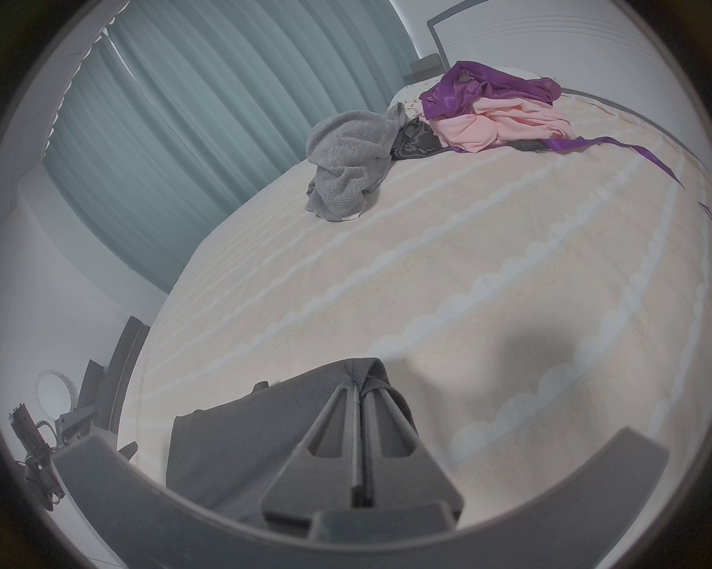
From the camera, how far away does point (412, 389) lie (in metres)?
0.106

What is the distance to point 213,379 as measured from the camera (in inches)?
7.83

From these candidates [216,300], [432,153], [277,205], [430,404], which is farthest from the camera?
[277,205]

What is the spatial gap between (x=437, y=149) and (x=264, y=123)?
1.304 meters

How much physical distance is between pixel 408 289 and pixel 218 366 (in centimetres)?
25.2

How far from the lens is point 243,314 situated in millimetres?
247

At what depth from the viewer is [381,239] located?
0.662 feet

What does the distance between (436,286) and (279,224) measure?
36.4cm

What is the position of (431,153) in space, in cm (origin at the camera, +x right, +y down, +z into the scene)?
(12.8, -22.1, 27.5)

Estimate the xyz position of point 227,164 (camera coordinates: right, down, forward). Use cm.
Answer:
(-91.9, -86.3, 108.2)

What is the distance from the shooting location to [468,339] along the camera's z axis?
107 mm

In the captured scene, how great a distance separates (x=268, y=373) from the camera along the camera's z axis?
165mm

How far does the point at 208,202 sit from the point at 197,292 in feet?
4.185

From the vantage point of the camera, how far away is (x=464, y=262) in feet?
0.457

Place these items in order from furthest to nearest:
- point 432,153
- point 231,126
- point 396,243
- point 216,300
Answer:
point 231,126
point 216,300
point 432,153
point 396,243

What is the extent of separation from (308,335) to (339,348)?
37 mm

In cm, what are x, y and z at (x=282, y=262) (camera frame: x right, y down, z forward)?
(-11.0, -3.4, 27.7)

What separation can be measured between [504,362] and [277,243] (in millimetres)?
353

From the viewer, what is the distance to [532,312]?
0.310ft

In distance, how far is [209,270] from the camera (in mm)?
493

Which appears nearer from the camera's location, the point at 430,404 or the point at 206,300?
the point at 430,404

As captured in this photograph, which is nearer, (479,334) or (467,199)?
(479,334)

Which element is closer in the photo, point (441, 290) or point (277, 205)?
point (441, 290)
